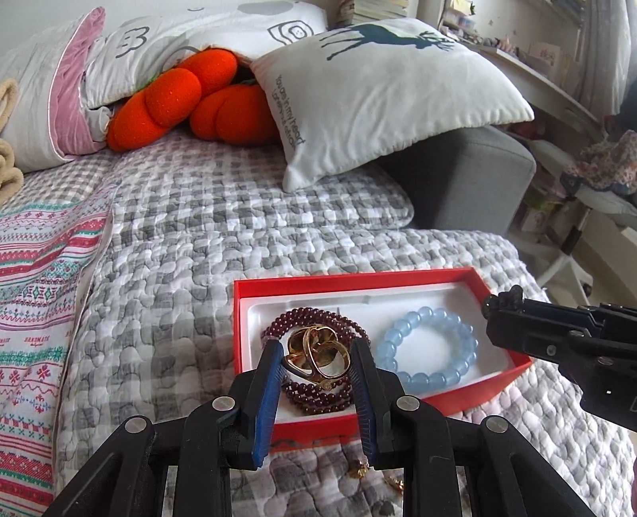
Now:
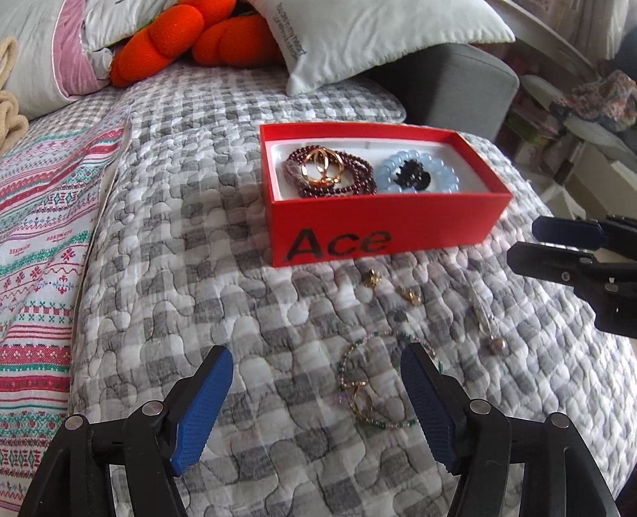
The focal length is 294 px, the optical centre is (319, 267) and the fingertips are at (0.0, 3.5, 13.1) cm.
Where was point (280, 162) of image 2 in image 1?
[258, 330]
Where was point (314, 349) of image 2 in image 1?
out of view
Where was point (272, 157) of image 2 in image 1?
[247, 324]
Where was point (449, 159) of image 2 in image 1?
[463, 305]
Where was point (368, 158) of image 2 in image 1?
[367, 319]
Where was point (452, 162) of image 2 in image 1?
[467, 309]
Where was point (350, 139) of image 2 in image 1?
[347, 293]
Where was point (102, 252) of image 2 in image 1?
[74, 392]
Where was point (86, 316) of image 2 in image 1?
[61, 460]
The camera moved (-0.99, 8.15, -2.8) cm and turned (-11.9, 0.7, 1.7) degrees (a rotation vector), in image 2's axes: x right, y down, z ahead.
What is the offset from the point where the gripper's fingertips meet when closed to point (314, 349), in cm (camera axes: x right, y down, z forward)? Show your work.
In image 1: out of view, so can't triangulate
Depth by eye ≈ 16.2 cm
Right of the camera ≈ -0.3 cm
Down from the camera ≈ 4.7 cm
Offset = (right, down, depth) - fingertips = (-0.3, 4.7, 16.2) - (0.0, 3.5, 13.1) = (-0.3, 1.2, 3.1) cm
Would the fingertips close on that exact spot? no
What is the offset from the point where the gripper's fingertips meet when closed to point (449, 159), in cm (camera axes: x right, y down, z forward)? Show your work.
In image 1: (463, 305)
Lens distortion: too large to triangulate
Depth by eye ≈ 23.2 cm
Right of the camera ≈ 11.6 cm
Down from the camera ≈ -9.7 cm
Offset = (right, down, depth) - fingertips = (11.6, -9.7, 23.2) - (0.0, 3.5, 13.1) = (11.6, -13.2, 10.1) cm
Would the fingertips close on that exact spot? no
